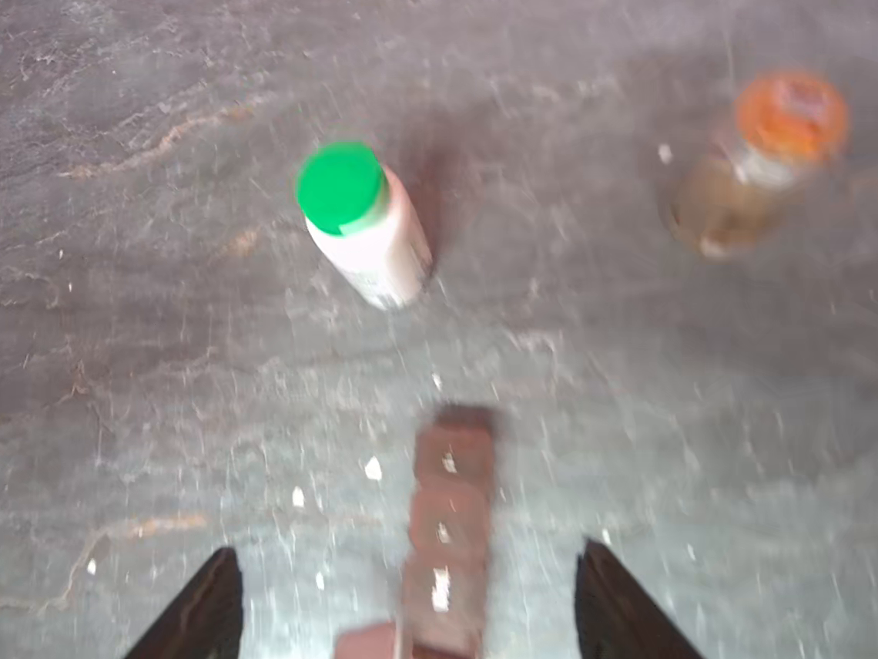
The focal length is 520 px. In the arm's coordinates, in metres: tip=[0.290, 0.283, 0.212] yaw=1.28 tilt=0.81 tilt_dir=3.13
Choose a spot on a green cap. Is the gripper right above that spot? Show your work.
Green cap: pixel (341, 178)
Going straight down, the gripper lands at: (501, 499)
Offset right in the picture ≈ -0.051 m
Offset up in the picture ≈ 0.130 m
Picture right, in the arm's axes = (cos(yaw), sin(yaw)) = (cos(1.28), sin(1.28)) = (0.287, 0.958)
Picture up, in the arm's axes = (-sin(yaw), cos(yaw)) = (-0.958, 0.287)
Move = offset right × picture right + offset up × picture up = -0.051 × (0.287, 0.958) + 0.130 × (-0.958, 0.287) = (-0.139, -0.012) m
New position = tip + move = (0.290, 0.283) + (-0.139, -0.012) = (0.151, 0.271) m
Length of the move = √((-0.139)² + (-0.012)²) = 0.140 m
Lined up (within 0.02 m)? 0.140 ≥ 0.02, so no
